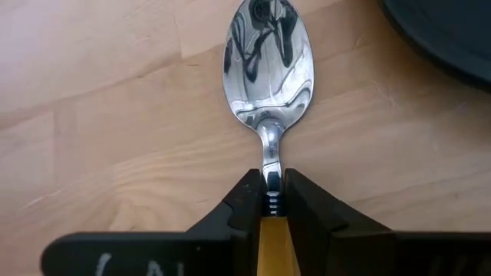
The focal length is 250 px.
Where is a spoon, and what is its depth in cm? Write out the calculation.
Location: (268, 60)
Opposite edges: (230, 108), (307, 108)
Span in pixels = 307 - 230 = 77 px
True span ≈ 3.7 cm
Depth = focal length × true span / span in pixels = 250 × 3.7 / 77 = 12.0 cm
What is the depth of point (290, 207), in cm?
8.9
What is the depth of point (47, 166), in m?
0.164
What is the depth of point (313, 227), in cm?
6.7
